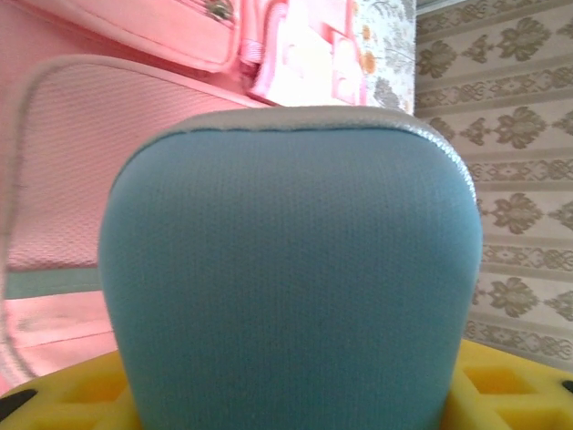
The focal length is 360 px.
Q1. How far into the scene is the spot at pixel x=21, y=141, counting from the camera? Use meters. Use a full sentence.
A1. The depth of the spot at pixel x=21, y=141 is 0.12m.

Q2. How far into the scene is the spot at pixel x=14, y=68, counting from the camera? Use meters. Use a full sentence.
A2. The depth of the spot at pixel x=14, y=68 is 0.12m.

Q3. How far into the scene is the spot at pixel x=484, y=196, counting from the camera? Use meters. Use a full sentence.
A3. The depth of the spot at pixel x=484, y=196 is 0.61m.

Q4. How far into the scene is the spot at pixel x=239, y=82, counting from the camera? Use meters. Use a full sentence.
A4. The depth of the spot at pixel x=239, y=82 is 0.20m.

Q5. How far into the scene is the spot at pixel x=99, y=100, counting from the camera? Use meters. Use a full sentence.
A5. The depth of the spot at pixel x=99, y=100 is 0.14m.

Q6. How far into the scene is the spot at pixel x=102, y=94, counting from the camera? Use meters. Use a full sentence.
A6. The depth of the spot at pixel x=102, y=94 is 0.14m.

